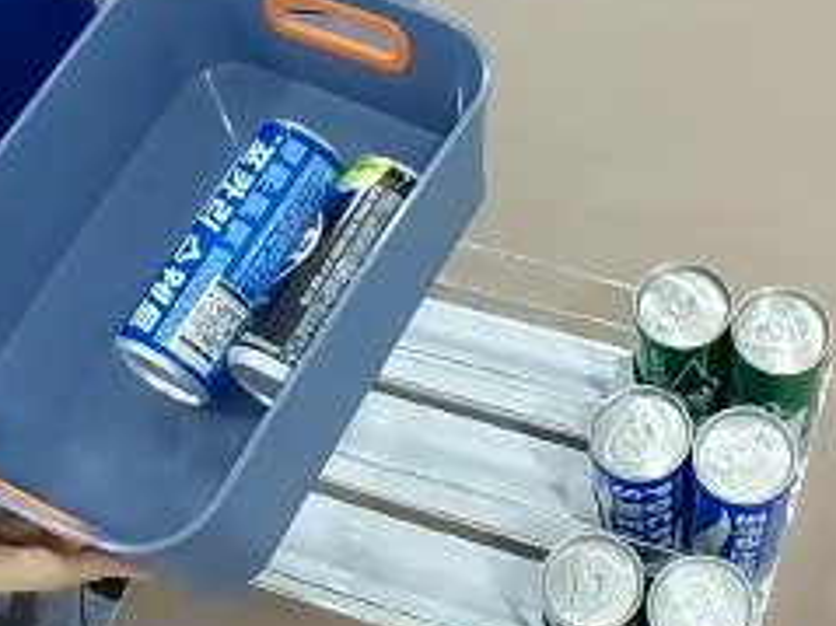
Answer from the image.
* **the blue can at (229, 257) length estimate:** 135 millimeters
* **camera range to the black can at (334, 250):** 565 millimeters
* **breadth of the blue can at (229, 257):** 46 millimeters
